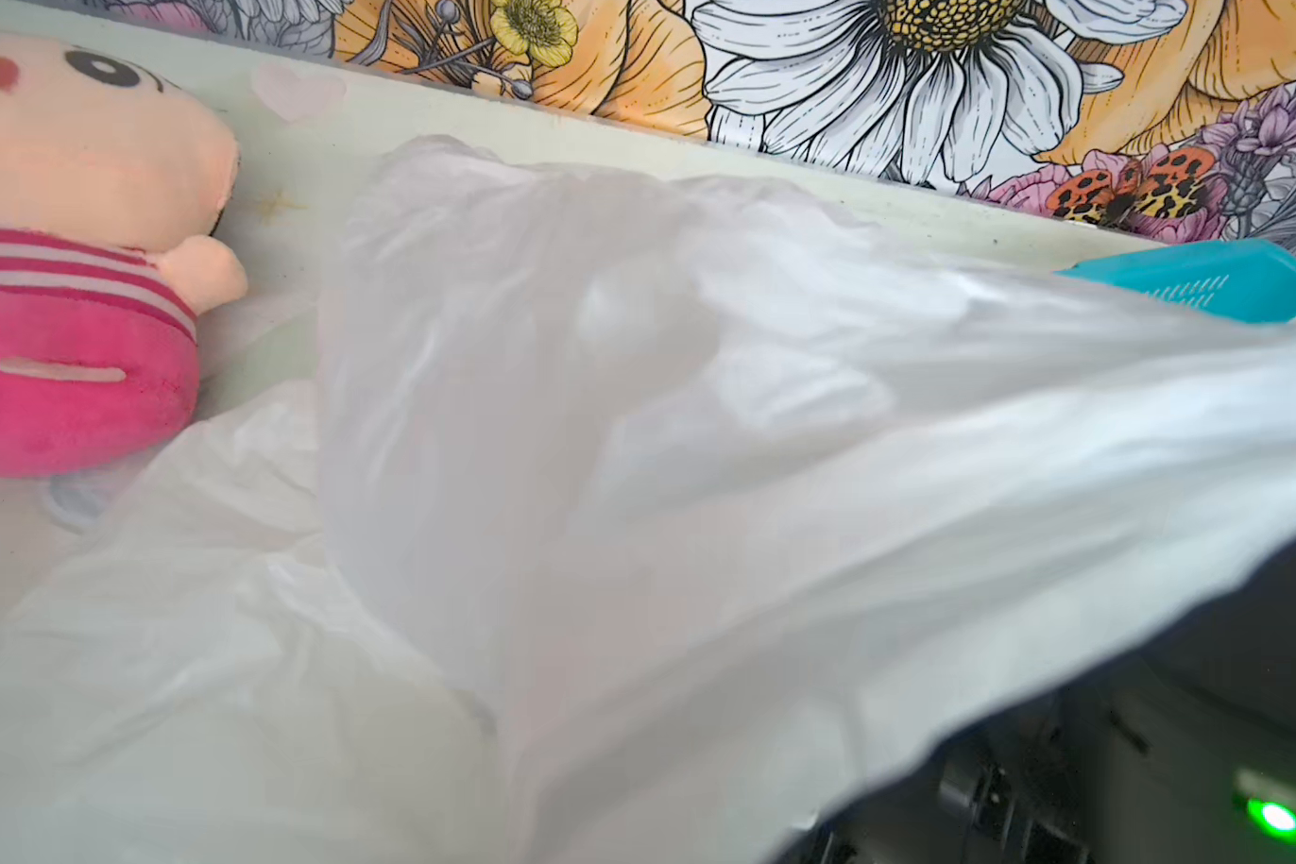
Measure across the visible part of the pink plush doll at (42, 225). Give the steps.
Actual size ~ 16.5 cm
Endpoints: (42, 39), (42, 474)
Size in pixels = 474 - 39 = 435 px
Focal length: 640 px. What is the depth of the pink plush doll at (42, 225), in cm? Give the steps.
Distance from the camera = focal length * actual size / size in pixels = 640 * 16.5 / 435 = 24.3 cm
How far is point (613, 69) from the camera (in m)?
0.465
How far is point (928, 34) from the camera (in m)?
0.459
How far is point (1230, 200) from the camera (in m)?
0.606
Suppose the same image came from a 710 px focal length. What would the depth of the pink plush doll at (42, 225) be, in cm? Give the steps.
Distance from the camera = focal length * actual size / size in pixels = 710 * 16.5 / 435 = 26.9 cm
